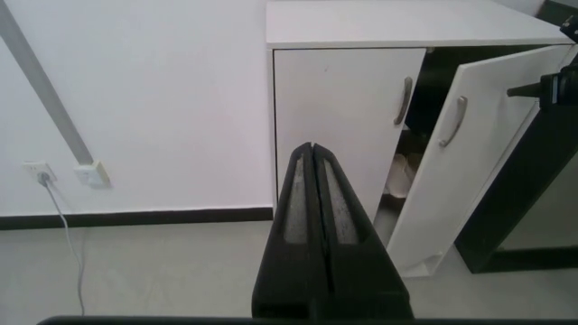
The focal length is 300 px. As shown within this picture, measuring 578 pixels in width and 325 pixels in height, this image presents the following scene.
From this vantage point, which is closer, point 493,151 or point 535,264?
point 493,151

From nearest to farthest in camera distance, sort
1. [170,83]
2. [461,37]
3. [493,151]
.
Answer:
[461,37]
[493,151]
[170,83]

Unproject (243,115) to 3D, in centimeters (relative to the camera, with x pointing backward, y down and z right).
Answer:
(-86.2, -15.1, -13.0)

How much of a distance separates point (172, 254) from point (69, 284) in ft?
1.10

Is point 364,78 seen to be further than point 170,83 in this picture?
No

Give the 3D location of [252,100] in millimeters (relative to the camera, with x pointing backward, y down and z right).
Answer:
(-832, -187, -101)

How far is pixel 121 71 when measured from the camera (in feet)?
2.48

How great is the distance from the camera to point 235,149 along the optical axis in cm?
94.3

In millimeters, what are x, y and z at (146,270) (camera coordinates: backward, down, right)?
(-1018, 358, -489)

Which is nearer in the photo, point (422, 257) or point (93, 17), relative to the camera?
point (93, 17)

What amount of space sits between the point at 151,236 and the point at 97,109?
512mm

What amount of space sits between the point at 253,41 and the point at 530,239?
0.99 m

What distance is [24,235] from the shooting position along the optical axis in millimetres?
1118

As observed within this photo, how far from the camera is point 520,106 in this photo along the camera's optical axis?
0.55 metres

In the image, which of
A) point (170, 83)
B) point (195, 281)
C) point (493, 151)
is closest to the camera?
point (493, 151)

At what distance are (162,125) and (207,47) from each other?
0.912 feet

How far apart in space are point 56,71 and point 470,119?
94.8 centimetres

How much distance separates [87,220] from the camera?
3.657 ft

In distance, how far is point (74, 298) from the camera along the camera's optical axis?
95.2 cm

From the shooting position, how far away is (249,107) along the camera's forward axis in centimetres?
84.7

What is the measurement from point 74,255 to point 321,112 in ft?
3.50

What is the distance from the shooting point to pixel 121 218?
1.11 metres

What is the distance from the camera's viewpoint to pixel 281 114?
1.732 ft
